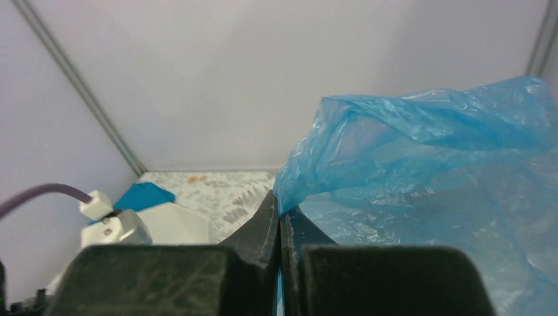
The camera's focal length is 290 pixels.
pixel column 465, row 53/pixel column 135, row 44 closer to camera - pixel column 465, row 53
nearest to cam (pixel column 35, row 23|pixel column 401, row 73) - pixel column 401, row 73
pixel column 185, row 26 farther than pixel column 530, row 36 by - 14.0 cm
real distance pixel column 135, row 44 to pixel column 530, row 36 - 90.4 cm
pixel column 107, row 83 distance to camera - 86.2 cm
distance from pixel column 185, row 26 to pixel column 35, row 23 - 43.1 cm
